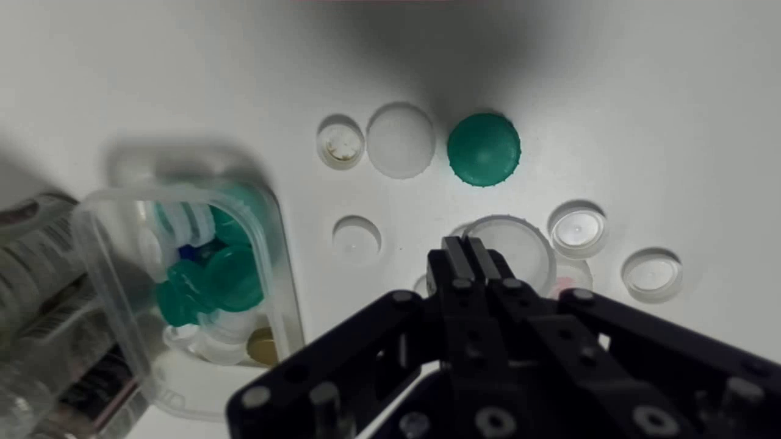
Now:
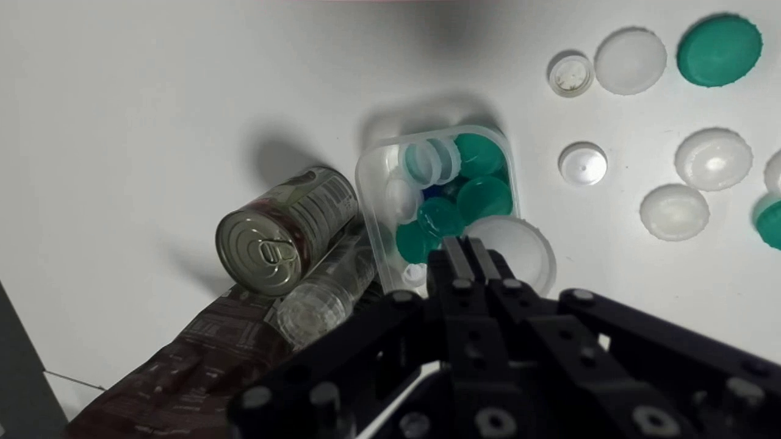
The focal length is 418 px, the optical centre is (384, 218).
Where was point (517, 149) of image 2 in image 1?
[289, 211]
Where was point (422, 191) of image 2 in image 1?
[176, 249]
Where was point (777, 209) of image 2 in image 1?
hidden
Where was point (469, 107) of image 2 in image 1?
[233, 156]
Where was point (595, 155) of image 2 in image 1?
[369, 232]
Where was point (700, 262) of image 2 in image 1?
hidden
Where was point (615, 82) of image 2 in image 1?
[386, 161]
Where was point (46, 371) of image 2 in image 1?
out of view
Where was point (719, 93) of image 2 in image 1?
[483, 193]
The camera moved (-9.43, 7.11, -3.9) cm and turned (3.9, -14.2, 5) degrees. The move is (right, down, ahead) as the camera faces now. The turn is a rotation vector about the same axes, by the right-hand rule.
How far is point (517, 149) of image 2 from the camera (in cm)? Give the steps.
Match in image 1: (289, 211)
Lens distortion: small
With the camera's turn undone = (289, 211) rotated by (-3.9, 14.2, -5) degrees = (395, 243)
Disparity in x = 395 - 517 = -122 px
Pixels from centre = 395 - 384 = 11 px
Depth = (focal length × move right - pixels from centre × move ahead) / disparity = (418 × (-9.43) - 11 × (-3.9)) / (-122) = (-3941.74 - (-42.9)) / (-122) = -3898.84 / (-122) = 32.0 cm
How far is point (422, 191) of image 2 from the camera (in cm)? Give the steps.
Match in image 1: (176, 249)
Lens distortion: small
With the camera's turn undone = (176, 249) rotated by (-3.9, 14.2, -5) degrees = (296, 286)
Disparity in x = 296 - 422 = -126 px
Pixels from centre = 296 - 384 = -88 px
Depth = (focal length × move right - pixels from centre × move ahead) / disparity = (418 × (-9.43) - (-88) × (-3.9)) / (-126) = (-3941.74 - 343.2) / (-126) = -4284.94 / (-126) = 34.0 cm
